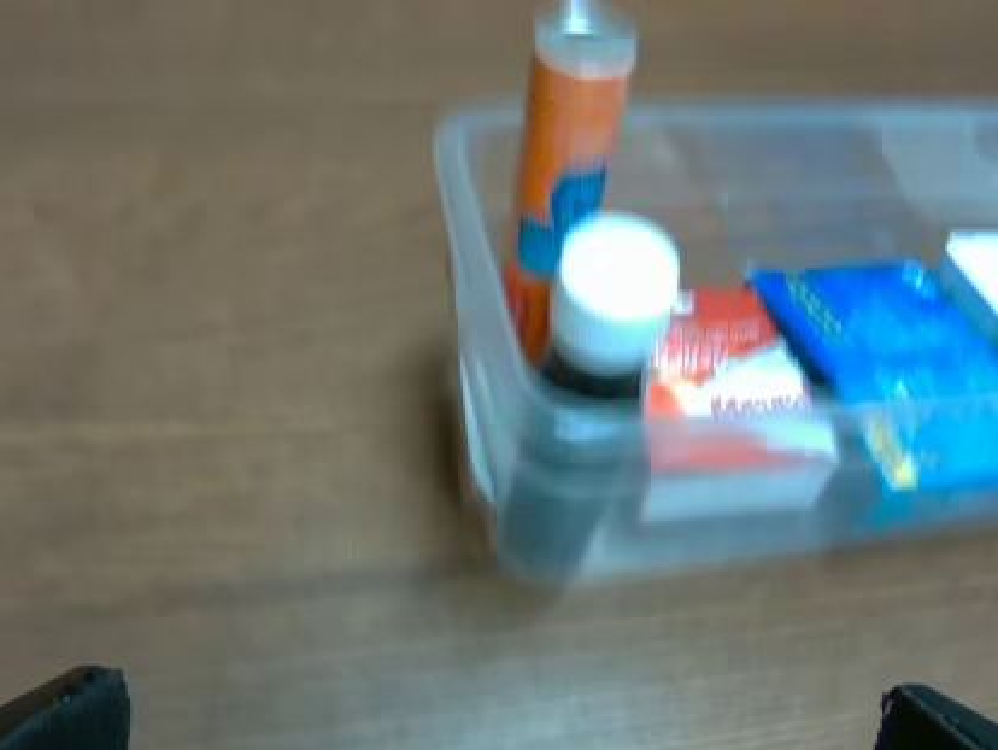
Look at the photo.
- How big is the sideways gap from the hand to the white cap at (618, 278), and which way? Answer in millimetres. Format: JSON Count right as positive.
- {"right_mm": 28}
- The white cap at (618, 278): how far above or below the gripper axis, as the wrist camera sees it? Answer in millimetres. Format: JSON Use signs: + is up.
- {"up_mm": 24}
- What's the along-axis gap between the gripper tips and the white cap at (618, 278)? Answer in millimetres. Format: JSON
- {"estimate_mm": 112}
